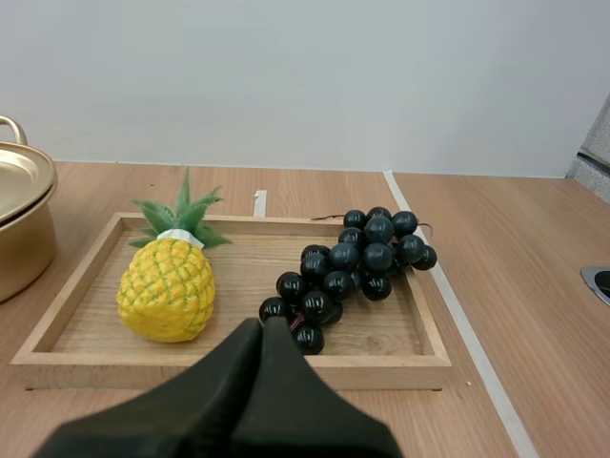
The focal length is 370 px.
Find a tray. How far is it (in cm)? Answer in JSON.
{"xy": [181, 361], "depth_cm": 21.9}
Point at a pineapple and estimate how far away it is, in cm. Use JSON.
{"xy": [169, 287], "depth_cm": 21.4}
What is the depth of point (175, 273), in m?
0.220
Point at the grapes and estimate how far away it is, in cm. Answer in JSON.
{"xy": [348, 262], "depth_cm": 25.3}
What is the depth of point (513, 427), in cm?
21.7
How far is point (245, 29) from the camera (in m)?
0.389
